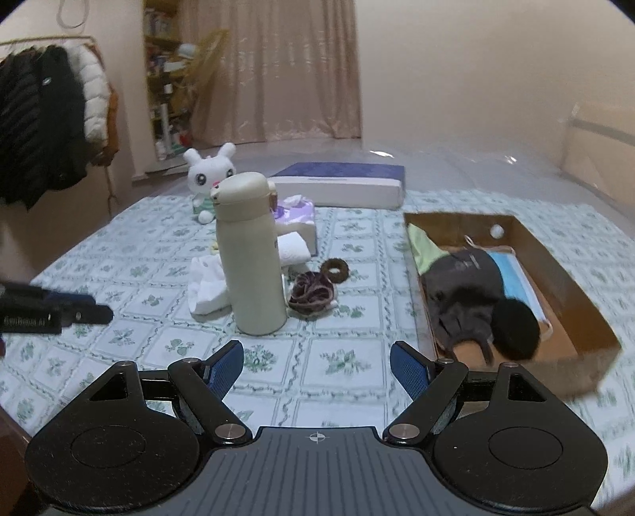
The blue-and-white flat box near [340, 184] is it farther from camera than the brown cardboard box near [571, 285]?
yes

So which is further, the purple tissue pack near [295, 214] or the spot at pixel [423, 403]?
the purple tissue pack near [295, 214]

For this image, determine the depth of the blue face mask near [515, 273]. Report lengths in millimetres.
388 millimetres

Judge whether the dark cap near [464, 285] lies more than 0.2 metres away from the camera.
yes

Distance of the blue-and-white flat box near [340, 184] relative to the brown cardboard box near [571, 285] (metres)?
0.523 metres

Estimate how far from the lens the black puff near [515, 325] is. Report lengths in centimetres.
28.0 centimetres

